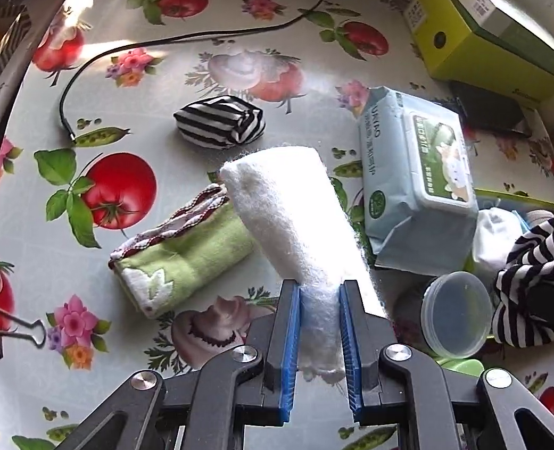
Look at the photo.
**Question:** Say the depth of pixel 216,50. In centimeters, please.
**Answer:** 31.1 centimeters from the camera.

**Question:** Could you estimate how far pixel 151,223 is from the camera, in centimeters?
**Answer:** About 25.0 centimeters from the camera.

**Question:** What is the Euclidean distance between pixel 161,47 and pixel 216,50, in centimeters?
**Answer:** Around 6.1 centimeters.

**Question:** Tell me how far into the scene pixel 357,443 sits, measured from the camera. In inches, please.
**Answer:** Approximately 9.0 inches.

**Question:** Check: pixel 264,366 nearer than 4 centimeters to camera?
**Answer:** no

